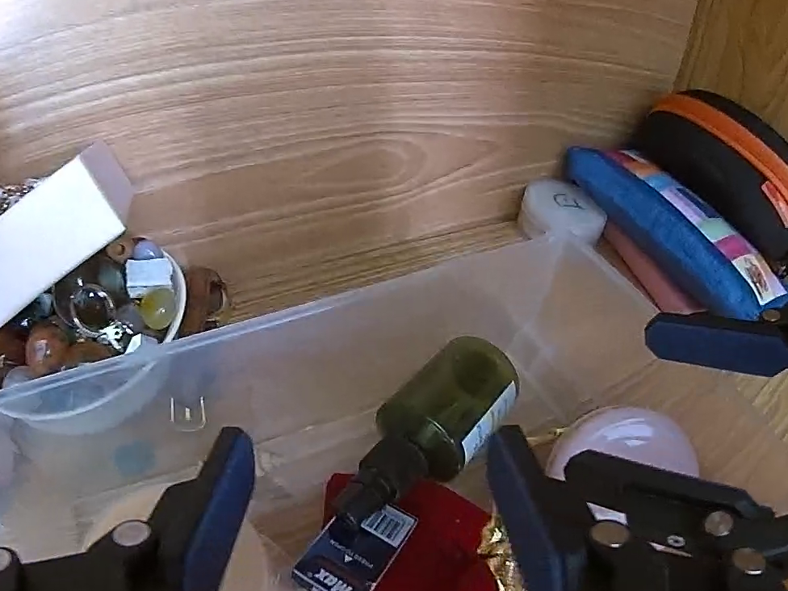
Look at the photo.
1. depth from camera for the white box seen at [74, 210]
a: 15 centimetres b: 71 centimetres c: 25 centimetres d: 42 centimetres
a
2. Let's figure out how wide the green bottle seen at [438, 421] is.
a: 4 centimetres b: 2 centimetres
a
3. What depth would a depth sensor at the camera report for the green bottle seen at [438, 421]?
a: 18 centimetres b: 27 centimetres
a
